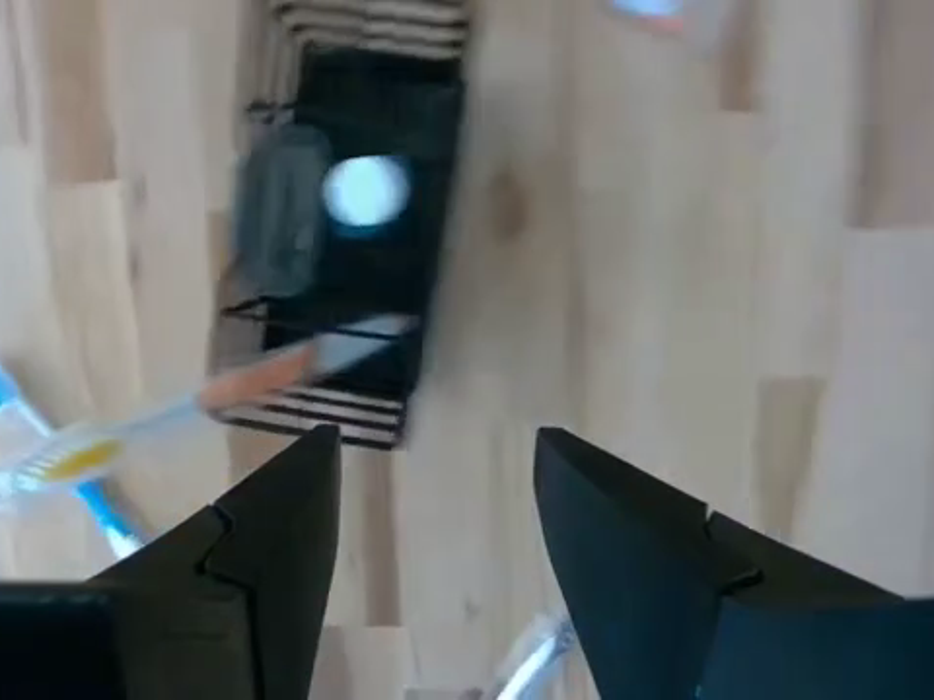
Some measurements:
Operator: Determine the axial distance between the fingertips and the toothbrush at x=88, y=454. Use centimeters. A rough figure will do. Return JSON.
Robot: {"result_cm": 7}
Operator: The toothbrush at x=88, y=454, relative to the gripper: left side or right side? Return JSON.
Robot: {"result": "left"}
